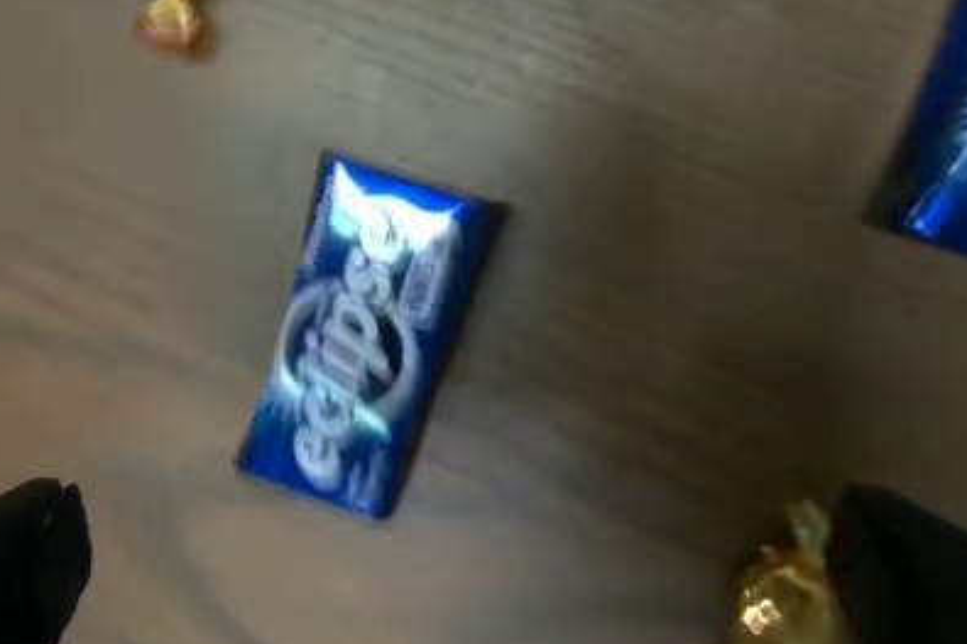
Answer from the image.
Q1. Figure out the length of the blue pack. Use mm. No need to be exact. Write numbers in words.
A1. Seventy-nine millimetres

Q2. Grasp planning: width of the blue pack (mm)? No need to be exact. Write numbers in words.
A2. Thirty-eight millimetres

Q3. what is distance of the blue pack to the camera
Use mm. No need to be exact. Write numbers in words.
A3. One hundred seventy-nine millimetres

